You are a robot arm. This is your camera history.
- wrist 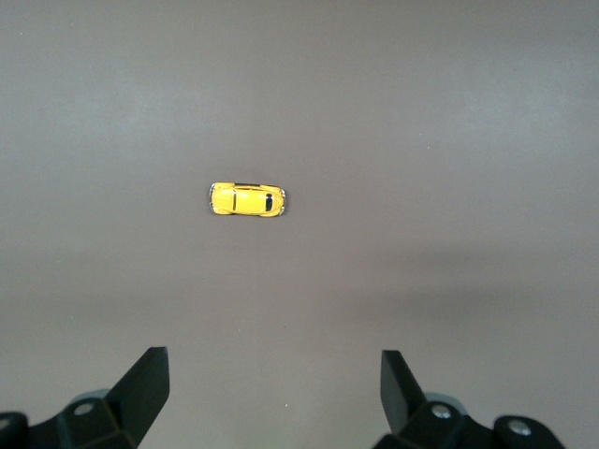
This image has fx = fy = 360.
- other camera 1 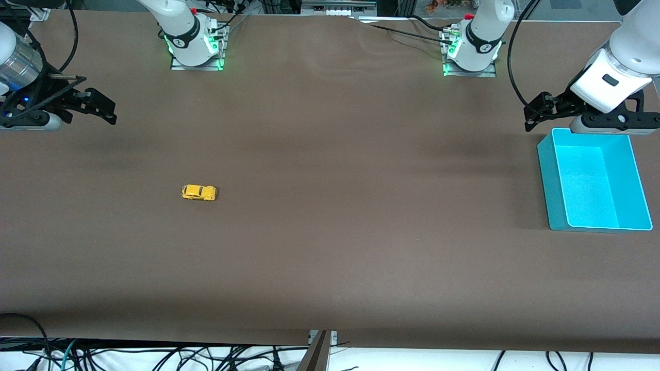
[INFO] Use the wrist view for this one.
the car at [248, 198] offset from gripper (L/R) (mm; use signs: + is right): -62
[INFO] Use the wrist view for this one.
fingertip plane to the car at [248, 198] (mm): 362
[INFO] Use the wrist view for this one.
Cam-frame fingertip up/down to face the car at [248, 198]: up
